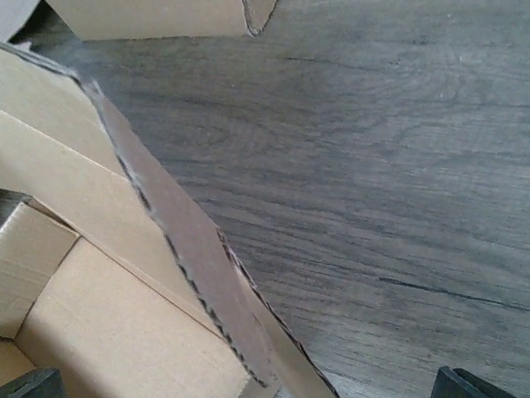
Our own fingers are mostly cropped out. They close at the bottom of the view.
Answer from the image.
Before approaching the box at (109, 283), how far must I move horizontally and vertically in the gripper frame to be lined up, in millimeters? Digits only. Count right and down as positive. [-92, 64]
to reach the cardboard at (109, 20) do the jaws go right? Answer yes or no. No.
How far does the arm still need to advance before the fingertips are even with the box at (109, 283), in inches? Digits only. 6.4
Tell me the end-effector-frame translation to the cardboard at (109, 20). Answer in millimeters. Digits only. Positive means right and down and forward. [-116, -103, 311]
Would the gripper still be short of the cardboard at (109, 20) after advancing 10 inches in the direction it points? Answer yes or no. Yes.
